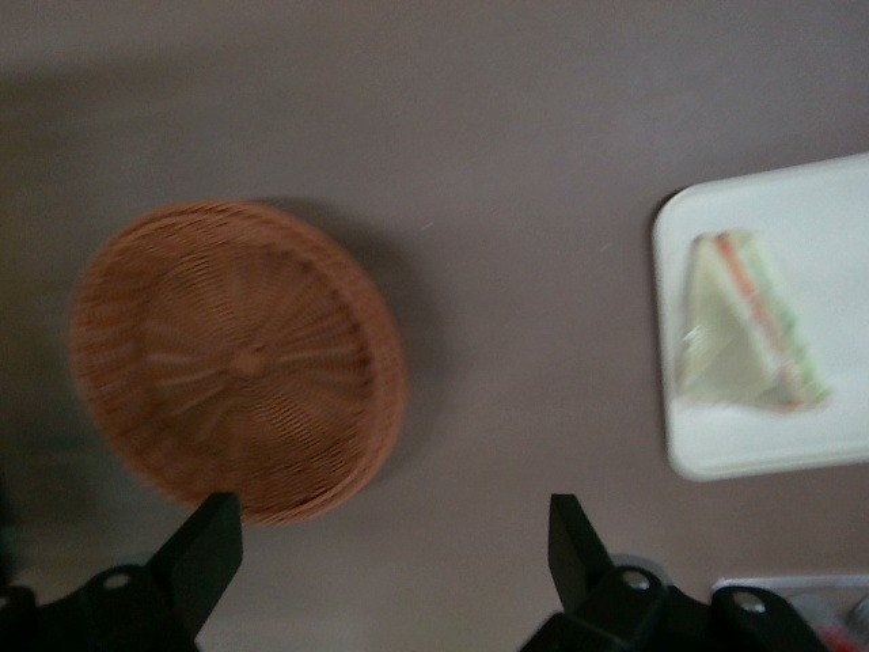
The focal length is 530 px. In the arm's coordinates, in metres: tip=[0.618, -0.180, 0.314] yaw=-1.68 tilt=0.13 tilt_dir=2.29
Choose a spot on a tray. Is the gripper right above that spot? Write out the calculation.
Tray: pixel (828, 204)
Spot straight below the gripper: (453, 301)
Gap right in the picture ≈ 0.299 m
Gap up in the picture ≈ 0.081 m
Picture right, in the arm's axes = (cos(yaw), sin(yaw)) = (cos(-1.68), sin(-1.68)) = (-0.109, -0.994)
Picture up, in the arm's axes = (-sin(yaw), cos(yaw)) = (0.994, -0.109)
Move = gap right * picture right + gap up * picture up = 0.299 * (-0.109, -0.994) + 0.081 * (0.994, -0.109) = (0.048, -0.306) m
New position = tip + move = (0.618, -0.180) + (0.048, -0.306) = (0.666, -0.486) m
Length of the move = sqrt(0.048^2 + (-0.306)^2) = 0.310 m
Lined up (within 0.02 m)? 0.310 >= 0.02, so no
